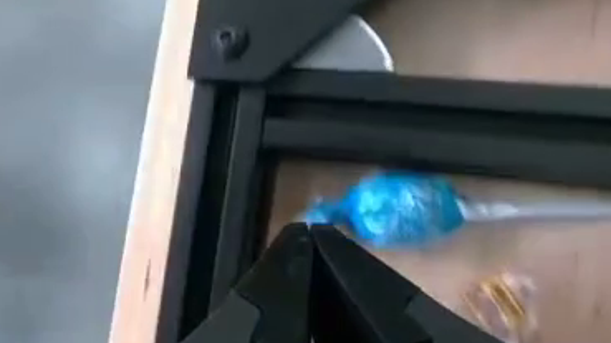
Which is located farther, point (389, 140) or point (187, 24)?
point (187, 24)

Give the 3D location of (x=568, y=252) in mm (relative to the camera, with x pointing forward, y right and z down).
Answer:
(137, 64, 20)

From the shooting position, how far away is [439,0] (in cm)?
14.4

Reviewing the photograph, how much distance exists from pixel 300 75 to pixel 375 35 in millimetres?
21

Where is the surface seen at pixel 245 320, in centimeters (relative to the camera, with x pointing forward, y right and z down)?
(6.6, -0.7, 1.8)

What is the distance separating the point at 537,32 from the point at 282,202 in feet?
0.260

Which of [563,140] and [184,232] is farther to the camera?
[184,232]

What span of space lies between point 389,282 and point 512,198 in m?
0.071

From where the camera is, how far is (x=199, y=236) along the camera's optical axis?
14.8 centimetres

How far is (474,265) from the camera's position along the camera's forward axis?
14.1 cm

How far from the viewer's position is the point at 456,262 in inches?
5.57

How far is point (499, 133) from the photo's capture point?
13.0 cm

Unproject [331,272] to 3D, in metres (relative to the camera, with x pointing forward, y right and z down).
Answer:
(0.084, 0.004, 0.015)

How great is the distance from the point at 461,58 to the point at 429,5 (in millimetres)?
17

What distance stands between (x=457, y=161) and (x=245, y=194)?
0.054 m

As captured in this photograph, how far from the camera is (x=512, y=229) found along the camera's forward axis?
14.0 cm

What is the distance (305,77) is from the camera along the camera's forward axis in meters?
0.139

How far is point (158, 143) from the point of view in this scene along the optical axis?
15.5 cm

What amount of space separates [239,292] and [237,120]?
7.6 centimetres

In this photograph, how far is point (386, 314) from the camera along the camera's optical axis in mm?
70
